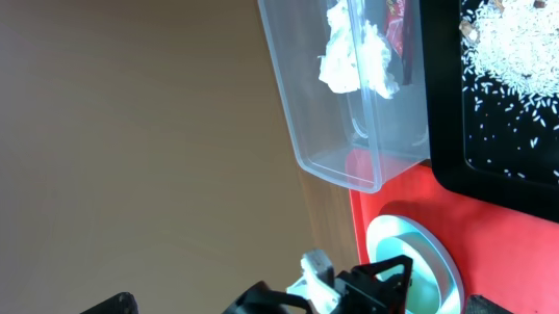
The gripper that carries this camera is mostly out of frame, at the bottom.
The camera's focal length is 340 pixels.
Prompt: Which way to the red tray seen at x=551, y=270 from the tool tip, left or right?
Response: right

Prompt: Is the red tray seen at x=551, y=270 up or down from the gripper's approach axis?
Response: down

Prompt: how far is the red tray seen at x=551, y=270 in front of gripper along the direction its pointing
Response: 18.9 centimetres

